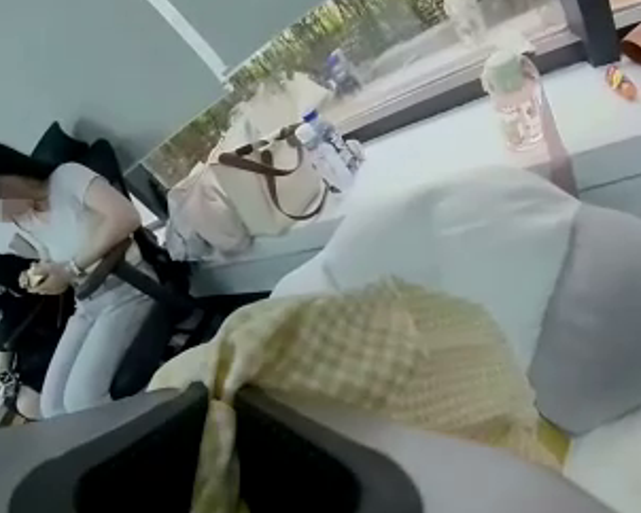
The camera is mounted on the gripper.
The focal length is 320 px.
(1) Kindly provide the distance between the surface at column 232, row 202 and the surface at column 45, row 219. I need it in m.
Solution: approximately 0.620 m
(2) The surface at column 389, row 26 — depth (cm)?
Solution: approximately 92.7 cm
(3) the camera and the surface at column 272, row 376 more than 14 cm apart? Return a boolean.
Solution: false
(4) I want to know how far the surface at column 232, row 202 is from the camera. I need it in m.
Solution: approximately 0.843 m
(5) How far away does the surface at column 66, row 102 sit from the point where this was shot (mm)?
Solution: approximately 863 mm
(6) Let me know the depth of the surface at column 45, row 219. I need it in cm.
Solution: approximately 75.2 cm
